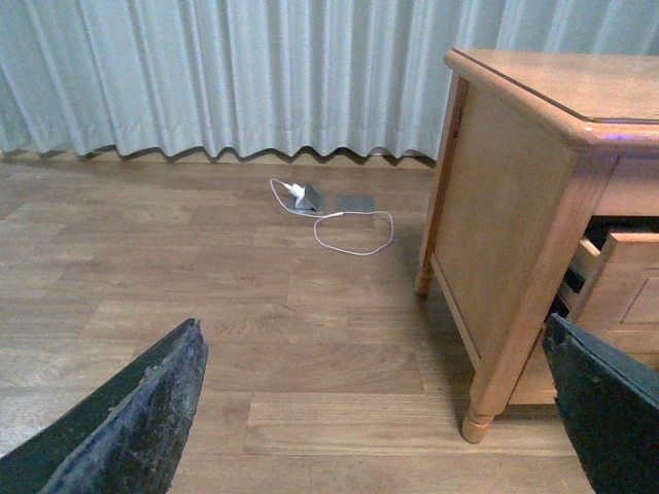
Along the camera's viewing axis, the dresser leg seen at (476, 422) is 0.62 m out.
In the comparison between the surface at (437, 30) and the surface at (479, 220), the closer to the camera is the surface at (479, 220).
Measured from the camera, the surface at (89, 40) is 1.34 m away.
